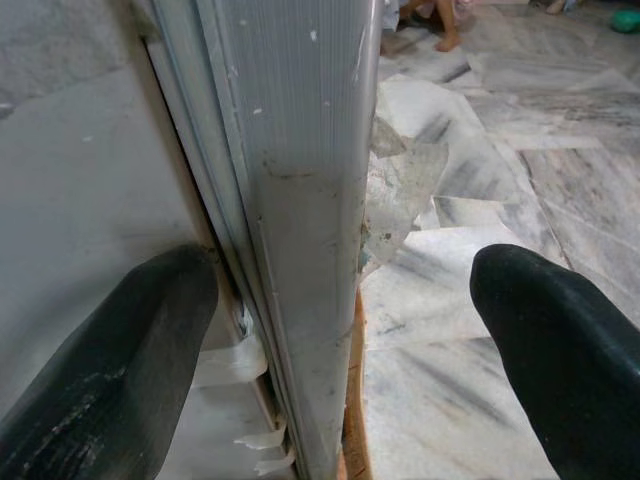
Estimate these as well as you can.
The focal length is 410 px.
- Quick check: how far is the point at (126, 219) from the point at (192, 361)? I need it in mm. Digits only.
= 33
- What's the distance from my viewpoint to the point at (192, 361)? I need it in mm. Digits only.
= 87
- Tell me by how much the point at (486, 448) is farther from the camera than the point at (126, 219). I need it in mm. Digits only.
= 676
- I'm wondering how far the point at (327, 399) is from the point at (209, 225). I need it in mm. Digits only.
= 133
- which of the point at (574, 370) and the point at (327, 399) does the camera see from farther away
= point at (327, 399)
